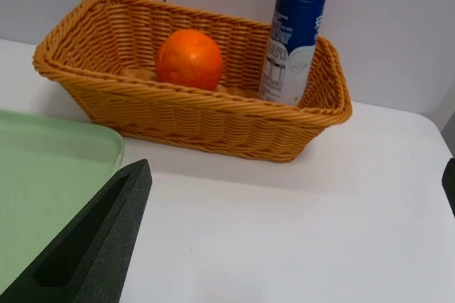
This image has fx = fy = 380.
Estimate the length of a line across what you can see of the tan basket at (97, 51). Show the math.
Real size ≈ 28.9 cm
Edge pixels: (37, 46), (351, 112)
Apparent size = √((351 - 37)² + (112 - 46)²) = 321 px
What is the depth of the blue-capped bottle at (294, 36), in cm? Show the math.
Real size ≈ 4.5 cm
Edge pixels: (270, 32), (315, 41)
Apparent size = √((315 - 270)² + (41 - 32)²) = 46 px
Distance = focal length × real size / apparent size = 380 × 4.5 / 46 = 37.2 cm
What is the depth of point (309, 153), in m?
0.447
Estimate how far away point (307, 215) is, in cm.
37.5
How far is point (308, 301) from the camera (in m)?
0.307
